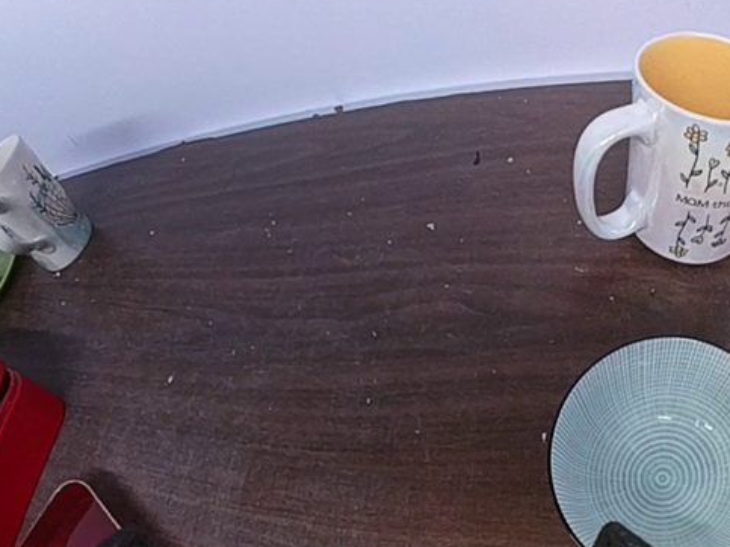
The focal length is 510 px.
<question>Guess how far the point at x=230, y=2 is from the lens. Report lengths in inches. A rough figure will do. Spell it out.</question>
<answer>seventeen inches</answer>
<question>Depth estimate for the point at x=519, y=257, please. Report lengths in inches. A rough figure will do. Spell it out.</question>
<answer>thirteen inches</answer>
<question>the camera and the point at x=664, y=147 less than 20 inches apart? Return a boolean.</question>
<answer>true</answer>
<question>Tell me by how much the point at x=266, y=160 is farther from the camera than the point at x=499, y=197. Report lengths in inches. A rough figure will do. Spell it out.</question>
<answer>five inches</answer>
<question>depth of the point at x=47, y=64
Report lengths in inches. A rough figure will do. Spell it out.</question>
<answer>twenty inches</answer>
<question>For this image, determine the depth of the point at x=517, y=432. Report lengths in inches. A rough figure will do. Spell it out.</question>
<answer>ten inches</answer>
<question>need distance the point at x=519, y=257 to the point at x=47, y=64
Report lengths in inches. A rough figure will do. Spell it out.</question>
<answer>twenty-three inches</answer>
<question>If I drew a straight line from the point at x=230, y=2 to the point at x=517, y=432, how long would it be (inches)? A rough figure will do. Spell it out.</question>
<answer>eighteen inches</answer>
